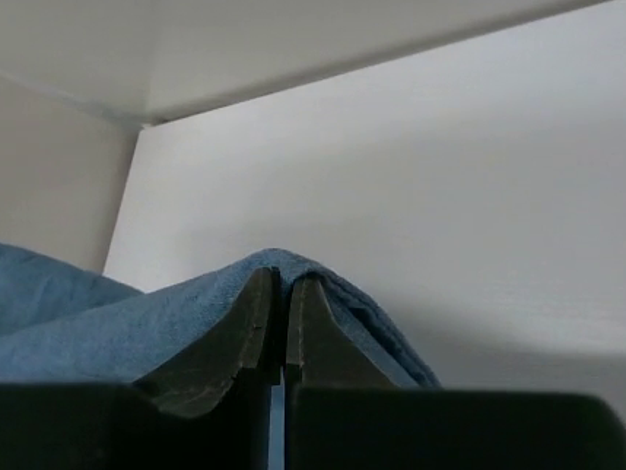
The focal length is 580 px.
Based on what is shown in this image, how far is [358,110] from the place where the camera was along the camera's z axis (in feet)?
2.05

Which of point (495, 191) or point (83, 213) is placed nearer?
point (495, 191)

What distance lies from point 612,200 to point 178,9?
0.45m

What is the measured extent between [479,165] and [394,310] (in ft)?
0.49

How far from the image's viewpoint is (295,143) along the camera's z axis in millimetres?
682

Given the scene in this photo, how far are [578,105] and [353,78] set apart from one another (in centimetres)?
26.4

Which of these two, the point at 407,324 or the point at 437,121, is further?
the point at 437,121

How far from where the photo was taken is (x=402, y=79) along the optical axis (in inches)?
23.41

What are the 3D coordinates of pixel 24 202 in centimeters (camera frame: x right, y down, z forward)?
(-43.9, -5.0, 86.1)

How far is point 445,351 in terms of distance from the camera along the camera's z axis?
47.5cm

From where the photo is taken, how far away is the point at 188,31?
2.050 ft

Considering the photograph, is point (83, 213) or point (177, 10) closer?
point (177, 10)

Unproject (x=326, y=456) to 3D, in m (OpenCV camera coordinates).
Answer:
(0.001, 0.012, 0.031)

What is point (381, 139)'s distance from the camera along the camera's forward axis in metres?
0.59

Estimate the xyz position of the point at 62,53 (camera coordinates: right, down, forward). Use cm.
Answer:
(-32.7, -23.6, 72.8)

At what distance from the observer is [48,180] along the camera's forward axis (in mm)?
889

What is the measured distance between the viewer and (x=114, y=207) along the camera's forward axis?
0.97m

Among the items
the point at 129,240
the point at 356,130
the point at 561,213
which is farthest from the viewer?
the point at 129,240

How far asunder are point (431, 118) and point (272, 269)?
0.44 m

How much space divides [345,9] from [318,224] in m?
0.22

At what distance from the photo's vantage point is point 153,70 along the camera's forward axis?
74.5 centimetres

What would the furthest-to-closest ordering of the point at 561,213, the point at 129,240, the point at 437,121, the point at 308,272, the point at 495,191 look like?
1. the point at 129,240
2. the point at 437,121
3. the point at 495,191
4. the point at 561,213
5. the point at 308,272
